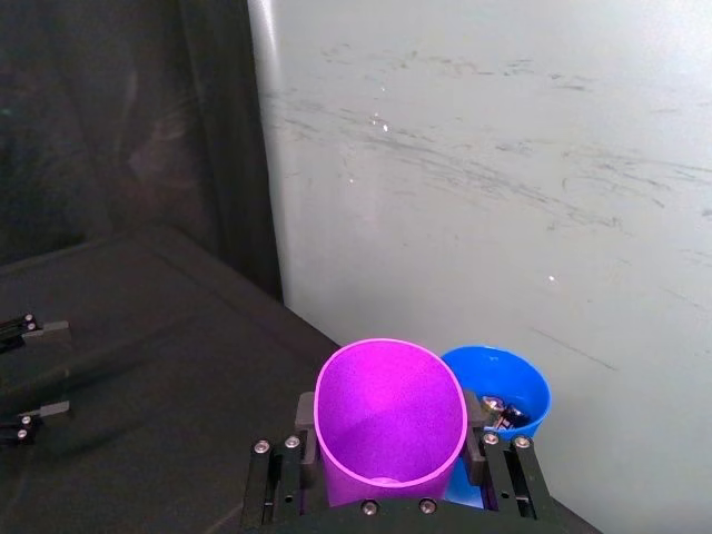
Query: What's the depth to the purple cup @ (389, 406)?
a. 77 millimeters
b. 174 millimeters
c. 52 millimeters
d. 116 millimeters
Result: b
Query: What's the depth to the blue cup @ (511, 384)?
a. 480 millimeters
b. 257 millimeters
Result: b
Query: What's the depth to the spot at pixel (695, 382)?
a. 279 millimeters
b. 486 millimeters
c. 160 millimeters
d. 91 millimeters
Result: b
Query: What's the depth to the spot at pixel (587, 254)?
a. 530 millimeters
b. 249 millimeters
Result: a
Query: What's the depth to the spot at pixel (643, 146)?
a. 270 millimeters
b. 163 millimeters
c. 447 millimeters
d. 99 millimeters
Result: c
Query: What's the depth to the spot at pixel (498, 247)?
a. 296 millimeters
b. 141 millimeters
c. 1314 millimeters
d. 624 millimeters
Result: d
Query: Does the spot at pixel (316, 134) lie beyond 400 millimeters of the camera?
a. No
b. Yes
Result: b
